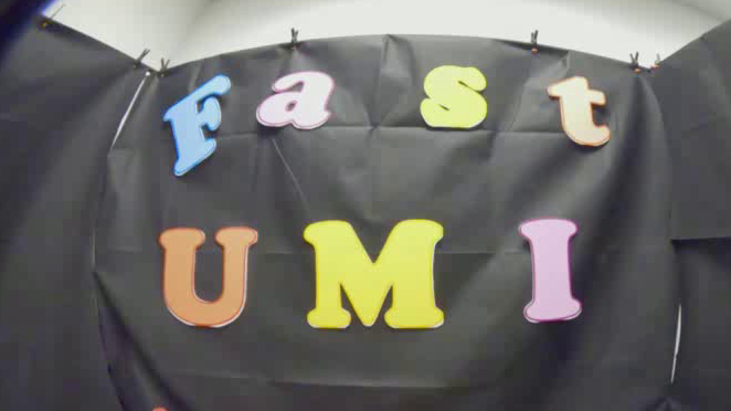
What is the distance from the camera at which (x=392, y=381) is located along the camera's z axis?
789mm

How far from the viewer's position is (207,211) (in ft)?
3.323

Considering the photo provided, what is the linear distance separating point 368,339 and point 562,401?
1.866ft

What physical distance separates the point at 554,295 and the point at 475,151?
0.500 metres

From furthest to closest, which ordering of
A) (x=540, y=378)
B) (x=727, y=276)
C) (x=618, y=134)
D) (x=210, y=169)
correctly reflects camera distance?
1. (x=210, y=169)
2. (x=618, y=134)
3. (x=540, y=378)
4. (x=727, y=276)

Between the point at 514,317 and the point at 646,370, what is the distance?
43.8 cm

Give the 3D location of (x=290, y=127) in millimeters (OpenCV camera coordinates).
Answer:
(-235, -273, 1043)

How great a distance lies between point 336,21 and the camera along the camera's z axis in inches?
45.24

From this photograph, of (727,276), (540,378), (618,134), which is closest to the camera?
(727,276)

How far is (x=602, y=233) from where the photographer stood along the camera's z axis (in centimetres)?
80.0

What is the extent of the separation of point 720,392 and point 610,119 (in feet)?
3.179

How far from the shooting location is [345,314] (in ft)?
2.858

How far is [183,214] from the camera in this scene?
40.26 inches

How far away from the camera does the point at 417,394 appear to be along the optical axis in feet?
2.516

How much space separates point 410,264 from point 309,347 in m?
0.364

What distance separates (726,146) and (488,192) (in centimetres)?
67.5

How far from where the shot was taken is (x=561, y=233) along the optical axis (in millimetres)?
833

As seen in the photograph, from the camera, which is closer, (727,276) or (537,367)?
(727,276)

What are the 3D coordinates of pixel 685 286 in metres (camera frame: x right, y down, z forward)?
(0.834, 0.211, 0.634)

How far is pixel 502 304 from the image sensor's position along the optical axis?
81.0 cm

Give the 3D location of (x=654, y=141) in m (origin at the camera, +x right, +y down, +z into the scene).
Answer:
(0.834, -0.277, 0.803)

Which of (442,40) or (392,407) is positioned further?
(442,40)
